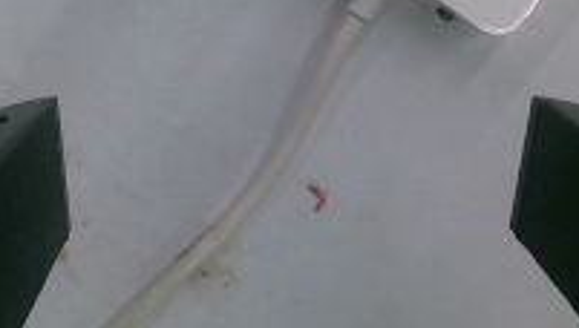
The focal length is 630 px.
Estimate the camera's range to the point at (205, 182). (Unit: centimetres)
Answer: The point at (205, 182) sits about 24.7 centimetres away.
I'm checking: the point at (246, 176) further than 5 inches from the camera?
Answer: Yep
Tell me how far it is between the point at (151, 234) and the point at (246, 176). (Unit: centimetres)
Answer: About 4.6 centimetres apart.
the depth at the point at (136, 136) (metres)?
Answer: Its depth is about 0.242 metres.
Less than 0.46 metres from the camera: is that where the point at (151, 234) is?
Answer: Yep
